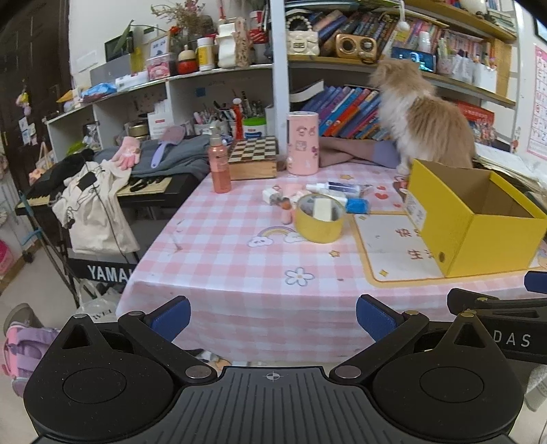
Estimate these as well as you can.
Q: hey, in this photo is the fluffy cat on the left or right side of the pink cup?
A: right
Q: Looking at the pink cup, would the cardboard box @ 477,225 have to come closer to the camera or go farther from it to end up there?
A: farther
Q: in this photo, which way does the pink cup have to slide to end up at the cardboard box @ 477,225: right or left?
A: right
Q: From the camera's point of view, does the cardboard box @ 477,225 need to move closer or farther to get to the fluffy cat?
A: farther
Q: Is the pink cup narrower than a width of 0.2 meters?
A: Yes.
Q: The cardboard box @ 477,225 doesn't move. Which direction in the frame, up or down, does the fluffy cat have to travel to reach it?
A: down
